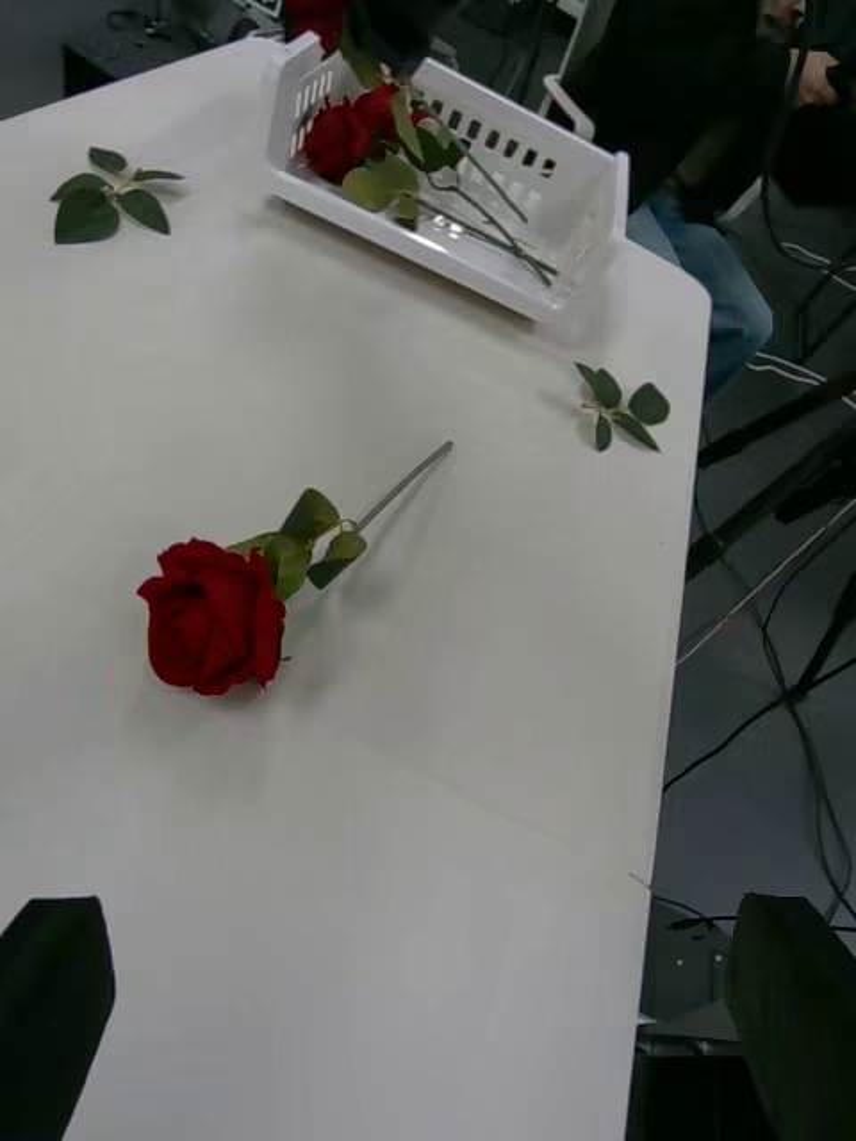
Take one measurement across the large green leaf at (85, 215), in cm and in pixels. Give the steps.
Actual size ≈ 4.9 cm
Edges: (57, 215), (118, 215)
Size in pixels = 118 - 57 = 61 px
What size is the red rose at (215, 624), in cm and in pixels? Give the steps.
Actual size ≈ 7.6 cm
Edges: (200, 541), (227, 688)
Size in pixels = √((227 - 200)² + (688 - 541)²) = 149 px
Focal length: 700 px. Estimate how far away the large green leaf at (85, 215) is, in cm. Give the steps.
Depth = focal length × actual size / size in pixels = 700 × 4.9 / 61 = 56.2 cm
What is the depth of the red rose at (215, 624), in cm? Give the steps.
Depth = focal length × actual size / size in pixels = 700 × 7.6 / 149 = 35.7 cm
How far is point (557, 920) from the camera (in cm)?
38.4
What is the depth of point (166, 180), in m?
0.67
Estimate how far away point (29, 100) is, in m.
2.09
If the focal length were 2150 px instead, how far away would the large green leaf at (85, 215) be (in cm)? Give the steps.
Depth = focal length × actual size / size in pixels = 2150 × 4.9 / 61 = 172.7 cm
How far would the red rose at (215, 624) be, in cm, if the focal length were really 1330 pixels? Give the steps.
Depth = focal length × actual size / size in pixels = 1330 × 7.6 / 149 = 67.8 cm
